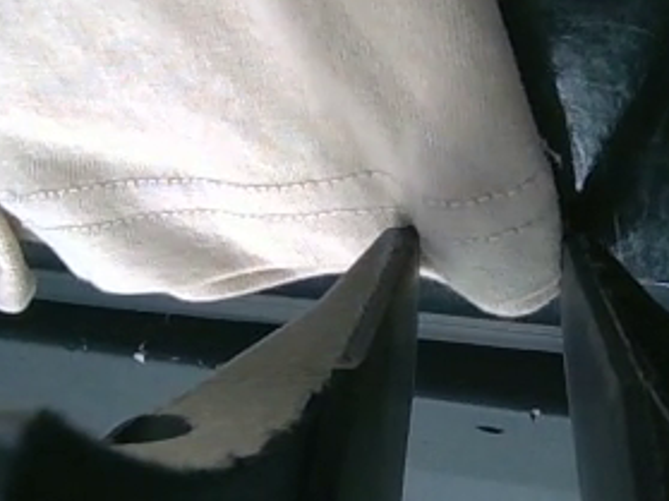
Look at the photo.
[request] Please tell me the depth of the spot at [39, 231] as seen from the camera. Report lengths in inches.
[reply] 7.1
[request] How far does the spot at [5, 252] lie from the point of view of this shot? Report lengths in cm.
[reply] 18.9
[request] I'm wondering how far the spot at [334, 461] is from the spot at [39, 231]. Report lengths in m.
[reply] 0.114
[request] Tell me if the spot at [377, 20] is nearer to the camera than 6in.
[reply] yes
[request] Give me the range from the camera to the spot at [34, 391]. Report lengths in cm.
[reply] 27.4
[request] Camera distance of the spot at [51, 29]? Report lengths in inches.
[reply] 5.6
